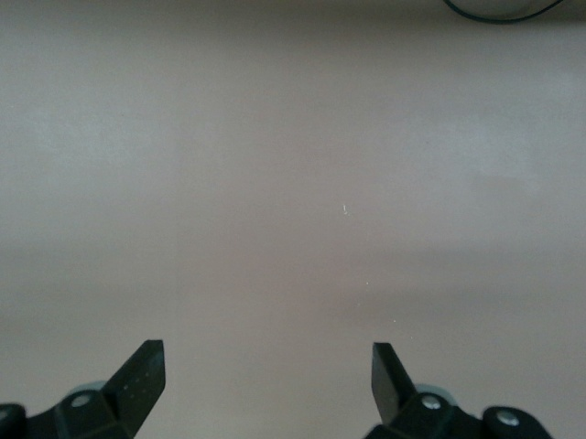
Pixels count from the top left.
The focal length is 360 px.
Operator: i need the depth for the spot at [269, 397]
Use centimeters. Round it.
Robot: 58 cm.
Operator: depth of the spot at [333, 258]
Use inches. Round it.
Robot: 22 in.
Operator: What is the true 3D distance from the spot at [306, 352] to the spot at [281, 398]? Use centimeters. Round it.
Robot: 9 cm.
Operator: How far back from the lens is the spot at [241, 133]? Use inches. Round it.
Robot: 21 in.
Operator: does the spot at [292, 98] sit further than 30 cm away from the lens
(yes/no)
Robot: Yes.
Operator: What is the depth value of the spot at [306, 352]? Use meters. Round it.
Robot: 0.57 m.
